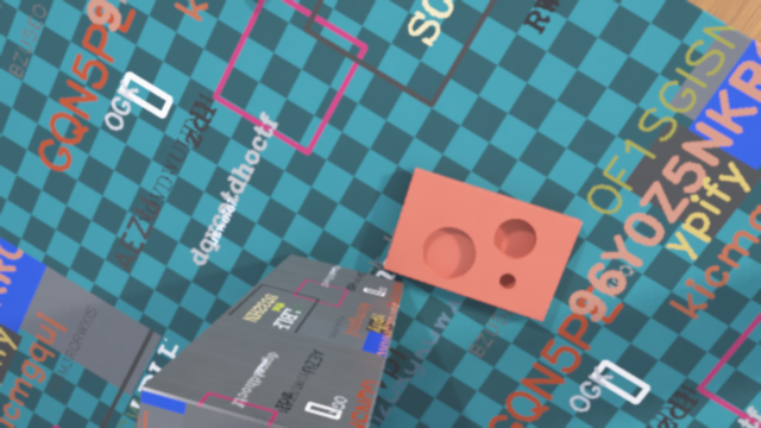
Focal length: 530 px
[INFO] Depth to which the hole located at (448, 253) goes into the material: 0.5 cm
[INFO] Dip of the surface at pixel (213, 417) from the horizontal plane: 0 deg
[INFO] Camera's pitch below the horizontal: 77 deg
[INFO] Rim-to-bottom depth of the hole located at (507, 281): 0.8 cm
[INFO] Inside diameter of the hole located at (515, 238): 2.6 cm
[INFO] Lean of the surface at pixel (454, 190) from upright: 89 deg
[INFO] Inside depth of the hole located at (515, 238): 0.9 cm
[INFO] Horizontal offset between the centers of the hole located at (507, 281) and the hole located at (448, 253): 4.2 cm
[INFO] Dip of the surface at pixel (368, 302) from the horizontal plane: 90 deg
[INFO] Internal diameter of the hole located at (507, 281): 1.1 cm
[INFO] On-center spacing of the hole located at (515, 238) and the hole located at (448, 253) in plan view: 4.3 cm
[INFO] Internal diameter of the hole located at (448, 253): 3.5 cm
